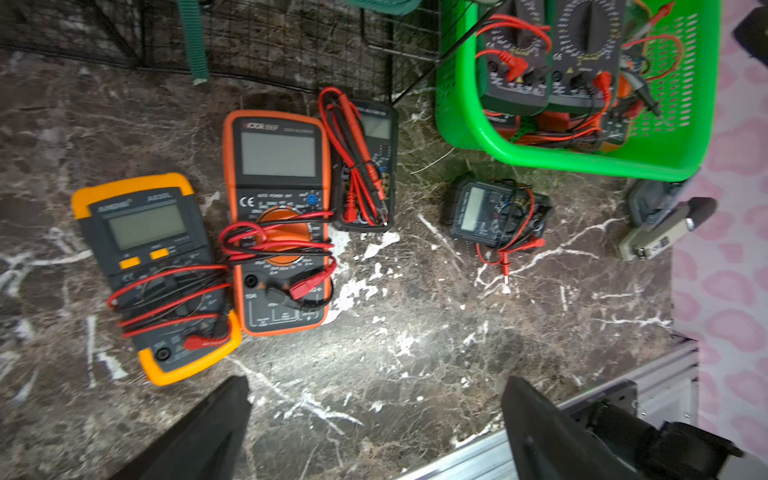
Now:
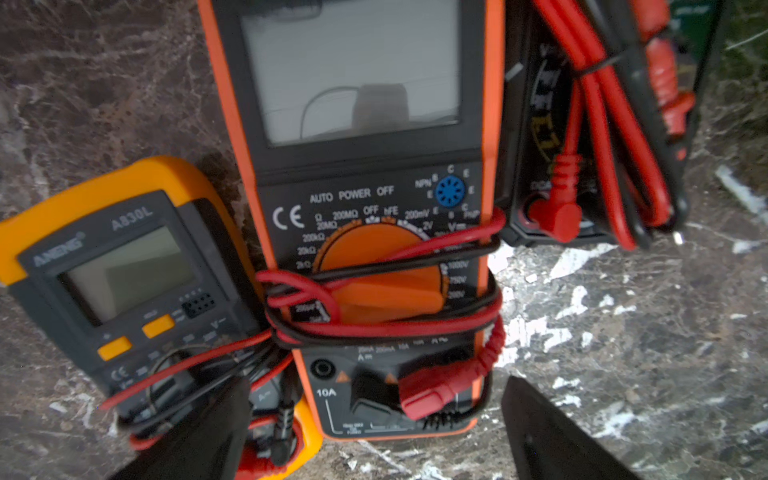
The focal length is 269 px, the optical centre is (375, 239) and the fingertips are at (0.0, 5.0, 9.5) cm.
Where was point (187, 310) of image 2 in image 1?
[177, 247]
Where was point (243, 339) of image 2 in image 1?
[207, 265]
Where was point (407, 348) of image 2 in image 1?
[294, 268]
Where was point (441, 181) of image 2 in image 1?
[308, 195]
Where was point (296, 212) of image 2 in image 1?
[251, 199]
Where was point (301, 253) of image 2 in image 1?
[250, 217]
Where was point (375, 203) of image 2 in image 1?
[284, 200]
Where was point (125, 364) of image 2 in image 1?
[134, 272]
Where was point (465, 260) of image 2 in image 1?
[318, 225]
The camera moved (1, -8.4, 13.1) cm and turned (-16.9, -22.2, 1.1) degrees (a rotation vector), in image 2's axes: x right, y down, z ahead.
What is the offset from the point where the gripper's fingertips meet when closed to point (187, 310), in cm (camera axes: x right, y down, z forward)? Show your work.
Match in image 1: (177, 247)
Lens distortion: small
With the camera's turn undone = (177, 247) rotated by (16.9, 22.2, -1.1) degrees = (304, 173)
Disparity in y = 173 - 310 = -137 px
Pixels from centre = 173 - 239 = -66 px
Depth = (focal length * move down - pixels from centre * move ahead) / disparity = (269 * (-8.4) - (-66) * 13.1) / (-137) = (-2259.6 - (-864.6)) / (-137) = -1395 / (-137) = 10.2 cm
Right of the camera ≈ -7.1 cm
Down from the camera ≈ 2.5 cm
From the fingertips = (right, down, depth) - fingertips = (-7.1, 2.5, 10.2) - (0.0, 5.0, 9.5) = (-7.1, -2.5, 0.7) cm
Would closing now pinch that exact spot? no
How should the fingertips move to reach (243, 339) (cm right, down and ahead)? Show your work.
Match in image 1: (207, 265)
Lens distortion: small
With the camera's turn undone = (207, 265) rotated by (16.9, 22.2, -1.1) degrees = (328, 188)
Disparity in y = 188 - 339 = -151 px
Pixels from centre = 188 - 239 = -51 px
Depth = (focal length * move down - pixels from centre * move ahead) / disparity = (269 * (-8.4) - (-51) * 13.1) / (-151) = (-2259.6 - (-668.1)) / (-151) = -1591.5 / (-151) = 10.5 cm
Right of the camera ≈ -5.1 cm
Down from the camera ≈ 3.7 cm
From the fingertips = (right, down, depth) - fingertips = (-5.1, 3.7, 10.5) - (0.0, 5.0, 9.5) = (-5.1, -1.3, 1.0) cm
Would closing now pinch that exact spot? no
